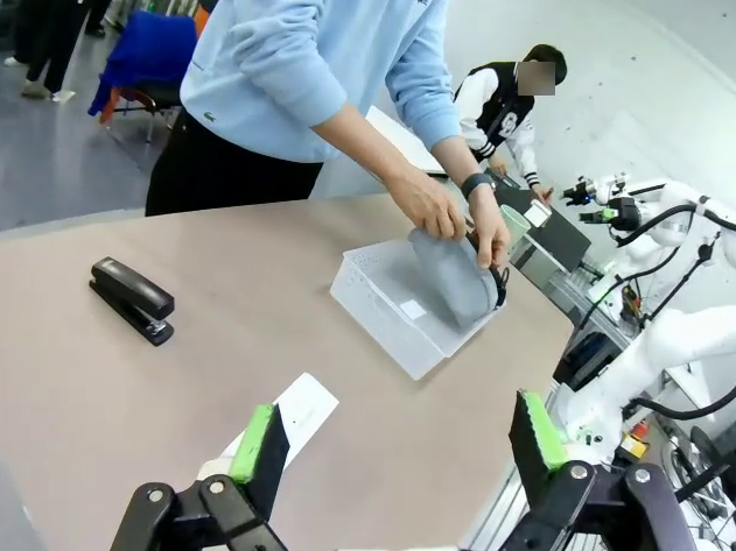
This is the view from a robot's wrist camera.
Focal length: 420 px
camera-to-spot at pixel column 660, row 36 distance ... 7.3 feet.
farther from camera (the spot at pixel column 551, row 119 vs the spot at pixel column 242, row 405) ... The spot at pixel column 551, row 119.
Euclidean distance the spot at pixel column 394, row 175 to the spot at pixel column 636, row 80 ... 9.4 feet.
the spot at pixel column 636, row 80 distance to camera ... 7.9 feet.
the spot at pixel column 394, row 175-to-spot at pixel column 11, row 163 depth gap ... 3.6 feet.
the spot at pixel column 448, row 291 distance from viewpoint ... 2.4 feet.
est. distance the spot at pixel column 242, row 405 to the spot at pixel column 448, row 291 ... 1.3 feet.
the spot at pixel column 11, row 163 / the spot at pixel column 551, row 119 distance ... 12.0 feet.
